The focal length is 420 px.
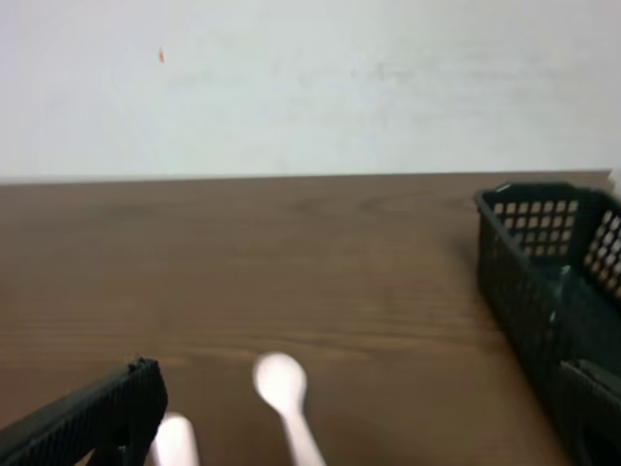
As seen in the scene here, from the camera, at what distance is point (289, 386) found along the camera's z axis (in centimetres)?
29.7

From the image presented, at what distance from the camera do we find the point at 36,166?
25.43 inches

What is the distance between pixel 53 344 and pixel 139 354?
0.239 feet

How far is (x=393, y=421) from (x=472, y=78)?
46.4 centimetres

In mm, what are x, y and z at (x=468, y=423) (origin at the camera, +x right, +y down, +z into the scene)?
(104, 126, 266)

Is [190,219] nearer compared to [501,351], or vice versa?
[501,351]

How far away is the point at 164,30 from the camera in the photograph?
548mm

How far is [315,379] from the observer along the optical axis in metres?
0.306

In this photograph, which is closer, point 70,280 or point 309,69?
point 70,280

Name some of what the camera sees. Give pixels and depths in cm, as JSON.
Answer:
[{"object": "spoon", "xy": [282, 391], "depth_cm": 29.3}, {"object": "black basket", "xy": [585, 298], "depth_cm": 35.2}]

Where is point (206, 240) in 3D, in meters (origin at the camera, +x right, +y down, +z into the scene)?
(-0.115, 0.008, 0.484)

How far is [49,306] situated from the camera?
397 mm

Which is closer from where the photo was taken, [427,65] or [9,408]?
[9,408]

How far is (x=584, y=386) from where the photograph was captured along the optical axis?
78mm

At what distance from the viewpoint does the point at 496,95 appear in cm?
55.8

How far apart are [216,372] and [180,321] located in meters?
0.071

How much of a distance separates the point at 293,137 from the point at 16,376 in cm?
41.4

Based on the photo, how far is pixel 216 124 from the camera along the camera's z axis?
604 mm
